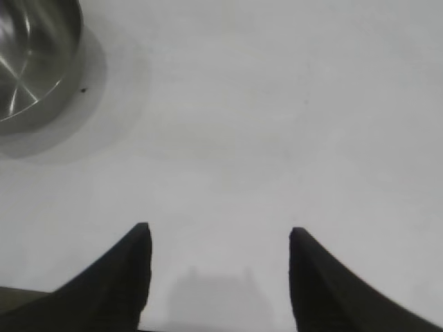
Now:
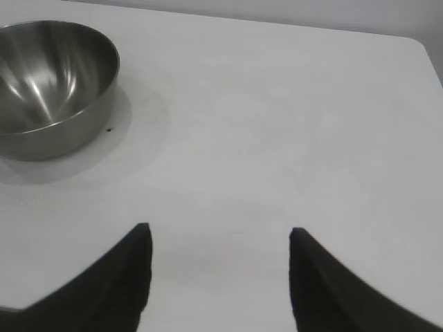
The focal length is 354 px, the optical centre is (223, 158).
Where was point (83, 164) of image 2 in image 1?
[60, 135]
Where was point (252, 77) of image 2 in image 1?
[242, 11]
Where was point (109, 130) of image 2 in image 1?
[82, 90]
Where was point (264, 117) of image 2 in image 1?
[252, 69]
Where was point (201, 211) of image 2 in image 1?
[185, 189]
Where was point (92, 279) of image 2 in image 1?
on the gripper
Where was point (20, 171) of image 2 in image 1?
out of view
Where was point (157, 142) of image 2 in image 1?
[136, 105]
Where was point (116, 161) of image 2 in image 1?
[95, 130]
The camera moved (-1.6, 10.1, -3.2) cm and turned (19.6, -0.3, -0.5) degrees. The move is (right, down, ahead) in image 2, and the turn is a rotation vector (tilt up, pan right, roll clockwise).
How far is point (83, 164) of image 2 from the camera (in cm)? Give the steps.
Same point in image 1: (60, 135)
Lens distortion: small
Without the rotation = (60, 135) rotated by (-19.6, 0.3, 0.5) degrees = (56, 257)
Shift in y = 257 − 164 = 93 px
Pixels from centre = 257 − 158 = 99 px
Depth = (focal length × move down − pixels from centre × move ahead) ÷ shift = (354 × 10.1 − 99 × (-3.2)) ÷ 93 = (3575.4 − (-316.8)) ÷ 93 = 3892.2 ÷ 93 = 41.9 cm
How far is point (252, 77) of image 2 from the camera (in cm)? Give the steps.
Same point in image 1: (242, 11)
Lens distortion: small
Without the rotation = (242, 11) rotated by (-19.6, 0.3, 0.5) degrees = (243, 140)
Shift in y = 140 − 77 = 63 px
Pixels from centre = 140 − 158 = -18 px
Depth = (focal length × move down − pixels from centre × move ahead) ÷ shift = (354 × 10.1 − (-18) × (-3.2)) ÷ 63 = (3575.4 − 57.6) ÷ 63 = 3517.8 ÷ 63 = 55.8 cm
